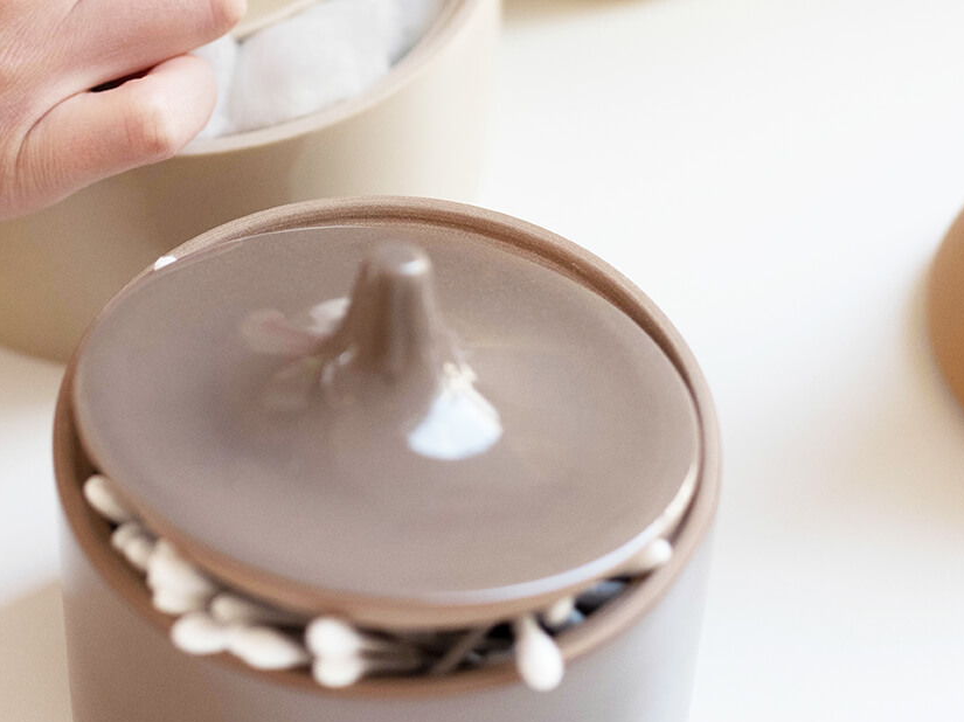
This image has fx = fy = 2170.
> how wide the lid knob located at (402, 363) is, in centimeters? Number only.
2.4
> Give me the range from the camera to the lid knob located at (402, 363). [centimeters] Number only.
34.8
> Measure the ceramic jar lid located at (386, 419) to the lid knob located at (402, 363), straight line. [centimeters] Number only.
0.9
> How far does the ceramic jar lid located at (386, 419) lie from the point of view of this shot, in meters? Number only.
0.349
